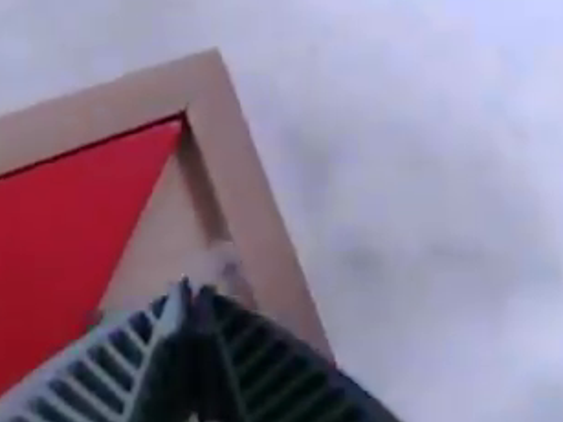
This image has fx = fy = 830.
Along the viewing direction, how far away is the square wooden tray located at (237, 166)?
5.6 inches
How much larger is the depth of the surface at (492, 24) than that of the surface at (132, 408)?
2.6 inches
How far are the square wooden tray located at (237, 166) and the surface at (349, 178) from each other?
1.0 inches
